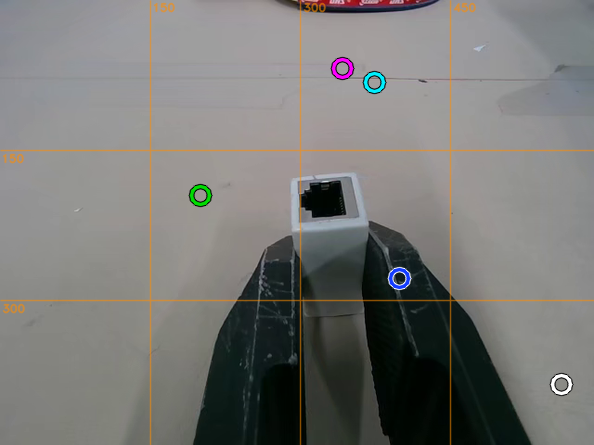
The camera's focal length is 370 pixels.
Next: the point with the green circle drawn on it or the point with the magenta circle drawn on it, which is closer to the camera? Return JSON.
{"answer": "point with the green circle drawn on it"}
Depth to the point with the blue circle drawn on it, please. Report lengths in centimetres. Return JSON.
{"answer_cm": 6.9}
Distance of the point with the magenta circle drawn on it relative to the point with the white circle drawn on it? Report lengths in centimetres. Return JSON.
{"answer_cm": 19.4}
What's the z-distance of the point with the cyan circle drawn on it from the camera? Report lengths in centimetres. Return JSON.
{"answer_cm": 20.9}
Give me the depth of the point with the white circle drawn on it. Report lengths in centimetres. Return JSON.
{"answer_cm": 8.7}
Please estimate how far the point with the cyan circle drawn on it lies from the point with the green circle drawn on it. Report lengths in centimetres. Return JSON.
{"answer_cm": 12.7}
